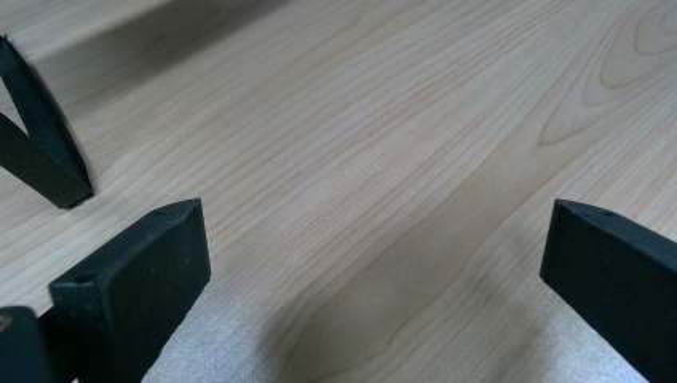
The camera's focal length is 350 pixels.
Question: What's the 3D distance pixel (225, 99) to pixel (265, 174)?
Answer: approximately 107 mm

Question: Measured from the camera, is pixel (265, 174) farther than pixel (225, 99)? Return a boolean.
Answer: false

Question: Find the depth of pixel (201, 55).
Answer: approximately 376 mm

